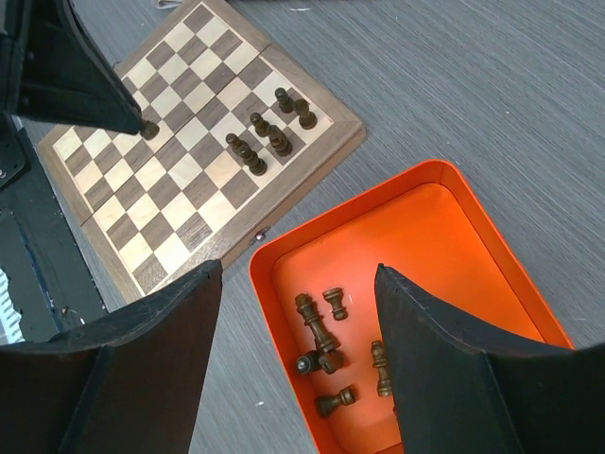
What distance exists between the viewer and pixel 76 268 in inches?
16.58

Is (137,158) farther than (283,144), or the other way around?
(137,158)

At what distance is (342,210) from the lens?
307 millimetres

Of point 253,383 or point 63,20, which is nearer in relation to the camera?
point 63,20

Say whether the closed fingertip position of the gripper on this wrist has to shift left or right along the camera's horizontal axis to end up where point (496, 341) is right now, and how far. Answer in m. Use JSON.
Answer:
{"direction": "right", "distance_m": 0.041}

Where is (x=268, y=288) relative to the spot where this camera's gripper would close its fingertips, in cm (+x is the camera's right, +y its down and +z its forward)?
(-2.9, 3.7, 18.4)

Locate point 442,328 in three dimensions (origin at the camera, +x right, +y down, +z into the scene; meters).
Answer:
(0.031, 0.023, 0.083)

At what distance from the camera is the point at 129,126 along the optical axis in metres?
0.275

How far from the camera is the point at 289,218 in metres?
0.364

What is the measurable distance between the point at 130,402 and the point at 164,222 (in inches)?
12.64

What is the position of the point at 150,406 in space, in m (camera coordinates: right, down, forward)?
(-0.034, 0.040, 0.082)

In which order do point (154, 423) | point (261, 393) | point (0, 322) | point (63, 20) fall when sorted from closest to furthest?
point (154, 423)
point (63, 20)
point (261, 393)
point (0, 322)

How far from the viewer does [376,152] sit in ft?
1.169

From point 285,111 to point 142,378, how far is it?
31.9 centimetres

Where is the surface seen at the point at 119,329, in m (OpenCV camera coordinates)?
(-0.040, 0.022, 0.080)

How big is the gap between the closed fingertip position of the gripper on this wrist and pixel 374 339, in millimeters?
193

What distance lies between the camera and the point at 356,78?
381 mm

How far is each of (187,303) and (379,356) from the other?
0.232 meters

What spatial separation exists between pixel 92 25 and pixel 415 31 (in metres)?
0.442

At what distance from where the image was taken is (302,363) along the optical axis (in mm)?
279

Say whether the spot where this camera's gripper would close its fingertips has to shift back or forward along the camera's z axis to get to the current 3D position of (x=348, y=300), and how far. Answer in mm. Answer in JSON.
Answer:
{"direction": "forward", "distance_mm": 179}

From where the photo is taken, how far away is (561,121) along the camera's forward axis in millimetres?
317

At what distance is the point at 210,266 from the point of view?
13.7cm

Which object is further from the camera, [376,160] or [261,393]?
[376,160]

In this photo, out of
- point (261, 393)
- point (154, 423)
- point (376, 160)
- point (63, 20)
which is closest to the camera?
point (154, 423)

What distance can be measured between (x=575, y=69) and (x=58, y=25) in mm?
399

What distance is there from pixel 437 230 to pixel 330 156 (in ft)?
0.382
